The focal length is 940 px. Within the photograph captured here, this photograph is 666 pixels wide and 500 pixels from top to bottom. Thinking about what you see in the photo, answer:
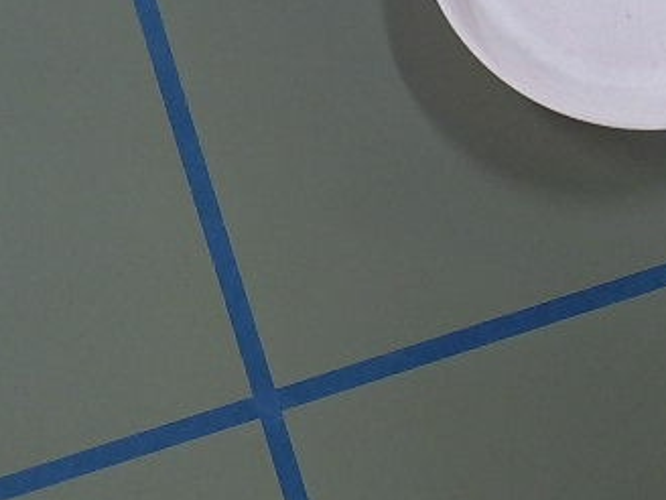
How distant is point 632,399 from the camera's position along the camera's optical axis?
0.416 metres

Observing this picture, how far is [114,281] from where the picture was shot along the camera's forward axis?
435 mm

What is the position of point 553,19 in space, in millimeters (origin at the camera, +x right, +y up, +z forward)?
(103, 108, 439)

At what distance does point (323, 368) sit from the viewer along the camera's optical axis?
42.4 cm

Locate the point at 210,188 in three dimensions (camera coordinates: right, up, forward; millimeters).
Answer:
(-57, 29, 439)

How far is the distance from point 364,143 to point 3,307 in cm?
18.2

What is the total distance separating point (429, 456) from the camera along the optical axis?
0.416m

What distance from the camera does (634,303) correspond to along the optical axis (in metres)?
0.422

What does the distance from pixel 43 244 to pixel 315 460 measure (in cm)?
15.9

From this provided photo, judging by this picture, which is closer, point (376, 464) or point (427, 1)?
point (376, 464)

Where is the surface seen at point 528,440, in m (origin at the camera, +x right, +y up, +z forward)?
(0.087, -0.085, 0.415)

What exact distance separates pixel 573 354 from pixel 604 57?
138mm

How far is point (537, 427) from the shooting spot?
41.6cm

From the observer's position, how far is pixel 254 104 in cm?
44.4

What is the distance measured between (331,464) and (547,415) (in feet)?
0.324

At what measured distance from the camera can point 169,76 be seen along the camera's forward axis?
0.448 m

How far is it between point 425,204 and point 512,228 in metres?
0.042

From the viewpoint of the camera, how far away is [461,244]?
0.430 m

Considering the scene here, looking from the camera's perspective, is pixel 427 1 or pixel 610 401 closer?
pixel 610 401

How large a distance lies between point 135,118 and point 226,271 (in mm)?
84
